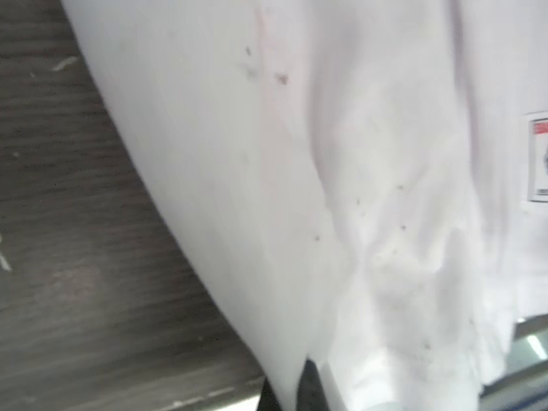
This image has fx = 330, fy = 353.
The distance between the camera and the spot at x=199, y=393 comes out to 5.1 in.
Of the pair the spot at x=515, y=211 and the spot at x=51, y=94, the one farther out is the spot at x=515, y=211.
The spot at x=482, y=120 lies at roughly 4.7 in from the camera.
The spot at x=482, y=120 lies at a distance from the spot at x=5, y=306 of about 6.7 in.
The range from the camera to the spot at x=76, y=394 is 4.6 in.
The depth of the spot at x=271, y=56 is 3.9 in.
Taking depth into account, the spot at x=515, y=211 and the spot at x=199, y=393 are 5.6 in apart.
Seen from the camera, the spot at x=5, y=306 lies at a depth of 4.1 in.
